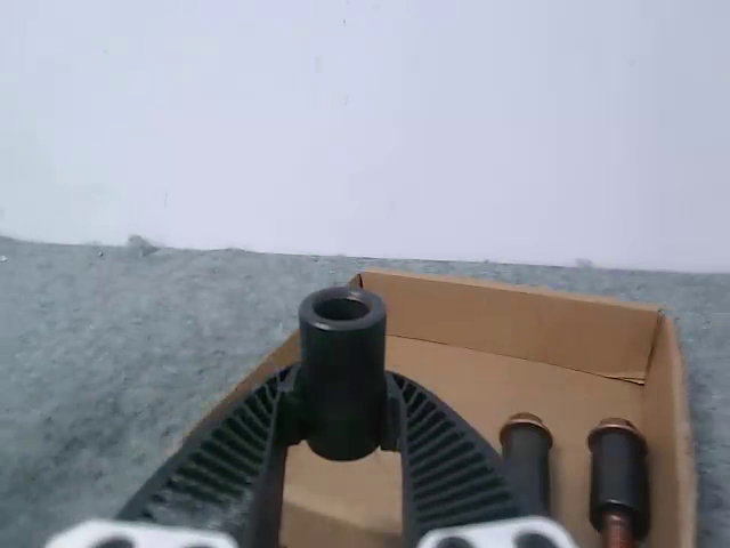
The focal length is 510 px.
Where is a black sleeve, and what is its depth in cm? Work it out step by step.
Pixel: (340, 370)
Opposite edges: (341, 287), (341, 460)
Size in the image = 460 − 287 = 173 px
Real size ≈ 3.8 cm
Distance = focal length × real size ÷ size in the image = 510 × 3.8 ÷ 173 = 11.2 cm
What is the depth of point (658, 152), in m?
0.327
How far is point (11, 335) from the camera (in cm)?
35.4
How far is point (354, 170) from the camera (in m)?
0.397
